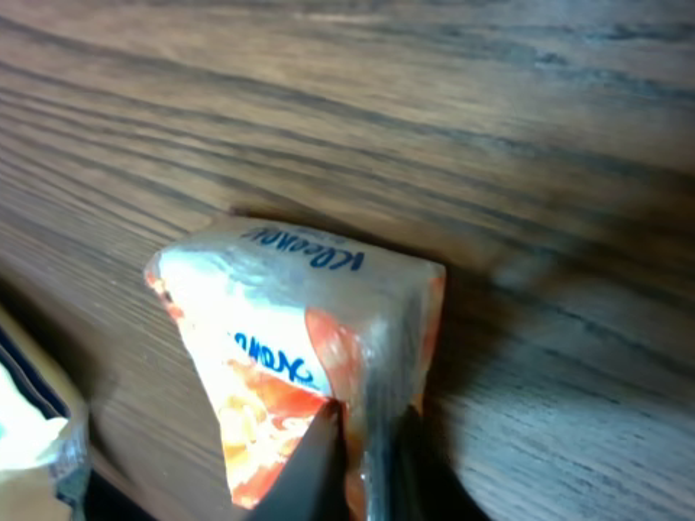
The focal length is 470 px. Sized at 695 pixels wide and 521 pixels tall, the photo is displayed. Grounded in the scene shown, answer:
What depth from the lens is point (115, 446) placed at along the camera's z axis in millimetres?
292

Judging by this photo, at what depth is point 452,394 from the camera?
0.093 meters

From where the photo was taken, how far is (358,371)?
7.1 centimetres

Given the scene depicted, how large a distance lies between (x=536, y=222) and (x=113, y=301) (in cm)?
14.9

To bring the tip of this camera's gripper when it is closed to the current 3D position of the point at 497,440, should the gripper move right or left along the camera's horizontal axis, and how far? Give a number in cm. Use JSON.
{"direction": "right", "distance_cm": 2.6}

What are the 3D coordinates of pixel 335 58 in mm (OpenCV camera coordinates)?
(-2, -29, 68)

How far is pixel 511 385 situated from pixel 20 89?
0.136 meters

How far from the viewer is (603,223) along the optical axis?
5.9 cm

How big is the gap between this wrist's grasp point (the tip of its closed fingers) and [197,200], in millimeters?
61

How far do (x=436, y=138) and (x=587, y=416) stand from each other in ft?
0.173

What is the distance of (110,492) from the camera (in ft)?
1.241

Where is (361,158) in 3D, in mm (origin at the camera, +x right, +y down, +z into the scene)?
(2, -16, 75)

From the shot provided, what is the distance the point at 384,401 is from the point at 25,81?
0.386ft

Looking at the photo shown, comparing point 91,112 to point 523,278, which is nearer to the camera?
point 523,278

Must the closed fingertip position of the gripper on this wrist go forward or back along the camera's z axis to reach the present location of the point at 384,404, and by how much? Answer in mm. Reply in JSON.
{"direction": "back", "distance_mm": 19}

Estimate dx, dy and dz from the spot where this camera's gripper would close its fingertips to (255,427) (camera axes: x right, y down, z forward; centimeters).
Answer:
(-2.3, 0.0, 0.2)

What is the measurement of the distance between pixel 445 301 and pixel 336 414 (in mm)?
27

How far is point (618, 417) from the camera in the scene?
74 mm

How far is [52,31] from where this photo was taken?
10.2 cm

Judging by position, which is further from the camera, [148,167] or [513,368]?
[148,167]

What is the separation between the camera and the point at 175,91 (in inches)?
3.56

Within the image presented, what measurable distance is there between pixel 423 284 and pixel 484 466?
0.165ft

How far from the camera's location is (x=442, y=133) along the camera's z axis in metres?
0.065

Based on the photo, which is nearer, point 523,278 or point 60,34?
point 523,278

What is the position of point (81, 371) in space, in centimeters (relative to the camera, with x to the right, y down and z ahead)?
(-13.2, 5.5, 23.9)
